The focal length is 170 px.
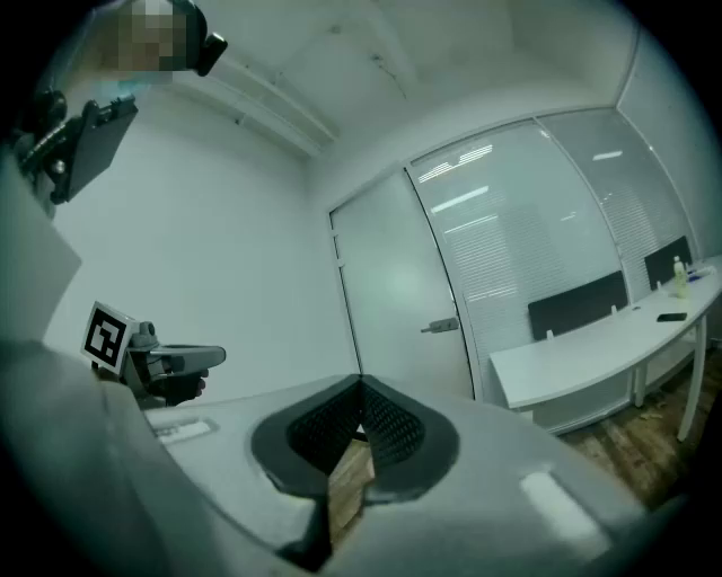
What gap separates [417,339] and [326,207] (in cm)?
157.4

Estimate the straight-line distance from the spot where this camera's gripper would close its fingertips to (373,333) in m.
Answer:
1.27

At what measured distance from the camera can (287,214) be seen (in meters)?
1.53

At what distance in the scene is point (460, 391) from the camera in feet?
3.08

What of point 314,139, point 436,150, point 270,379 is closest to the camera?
point 270,379

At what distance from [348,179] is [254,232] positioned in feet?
3.51

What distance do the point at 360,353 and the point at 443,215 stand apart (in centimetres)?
126.0

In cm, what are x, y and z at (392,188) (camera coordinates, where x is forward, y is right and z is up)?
(131.0, 23.4, 84.7)

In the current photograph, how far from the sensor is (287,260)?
1.38m

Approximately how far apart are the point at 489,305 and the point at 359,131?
2.21m

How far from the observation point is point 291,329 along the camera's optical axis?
1218 millimetres

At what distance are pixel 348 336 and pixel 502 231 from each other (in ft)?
4.63

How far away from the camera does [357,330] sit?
1435 millimetres

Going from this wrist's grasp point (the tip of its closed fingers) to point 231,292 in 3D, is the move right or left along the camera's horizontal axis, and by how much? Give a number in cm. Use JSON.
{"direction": "left", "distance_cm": 84.3}

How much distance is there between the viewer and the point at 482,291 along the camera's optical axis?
92.8 centimetres

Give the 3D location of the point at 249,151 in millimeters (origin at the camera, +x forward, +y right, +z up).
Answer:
(1288, -1194, 1435)

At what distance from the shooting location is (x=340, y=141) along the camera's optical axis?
172.5cm

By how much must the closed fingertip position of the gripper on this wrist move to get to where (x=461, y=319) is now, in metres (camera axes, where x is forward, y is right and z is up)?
(0.871, 0.621, -0.141)

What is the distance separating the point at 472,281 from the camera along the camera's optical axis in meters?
0.96

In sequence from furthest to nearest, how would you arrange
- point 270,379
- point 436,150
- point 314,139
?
1. point 314,139
2. point 436,150
3. point 270,379

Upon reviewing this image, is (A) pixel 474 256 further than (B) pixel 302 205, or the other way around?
(B) pixel 302 205

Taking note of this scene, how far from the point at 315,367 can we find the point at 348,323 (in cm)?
45.9

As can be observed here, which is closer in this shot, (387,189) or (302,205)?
(387,189)

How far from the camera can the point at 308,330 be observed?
4.397ft

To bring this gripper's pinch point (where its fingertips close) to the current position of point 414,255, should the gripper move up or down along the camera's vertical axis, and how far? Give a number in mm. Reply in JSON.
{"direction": "up", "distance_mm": 295}

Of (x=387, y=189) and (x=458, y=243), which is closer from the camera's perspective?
(x=458, y=243)

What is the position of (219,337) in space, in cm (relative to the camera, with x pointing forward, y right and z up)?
(79.2, -84.0, -28.4)
